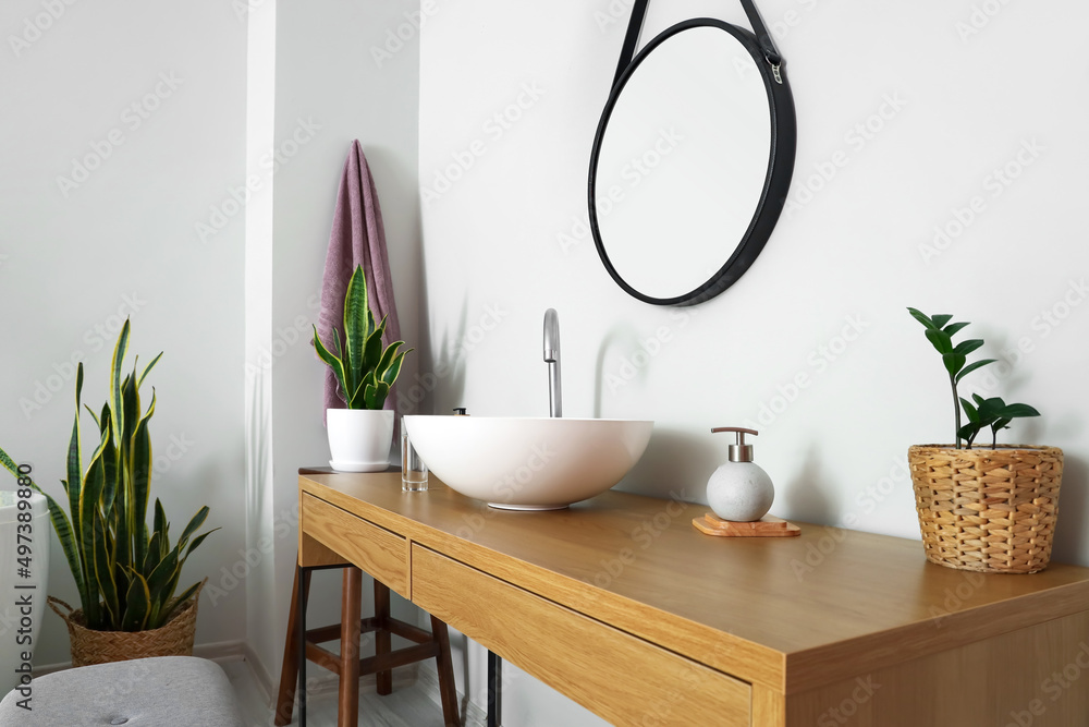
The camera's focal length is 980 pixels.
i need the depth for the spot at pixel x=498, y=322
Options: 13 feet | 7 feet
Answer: 7 feet
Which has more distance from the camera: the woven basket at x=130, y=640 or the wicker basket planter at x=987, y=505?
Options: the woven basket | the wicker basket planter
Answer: the woven basket
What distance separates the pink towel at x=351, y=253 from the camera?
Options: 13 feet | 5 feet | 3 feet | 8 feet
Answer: 8 feet
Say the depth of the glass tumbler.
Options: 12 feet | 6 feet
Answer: 6 feet
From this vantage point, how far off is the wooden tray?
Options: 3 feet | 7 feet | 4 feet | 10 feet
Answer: 4 feet
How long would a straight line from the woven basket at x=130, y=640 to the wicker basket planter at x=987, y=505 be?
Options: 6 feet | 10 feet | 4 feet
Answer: 6 feet
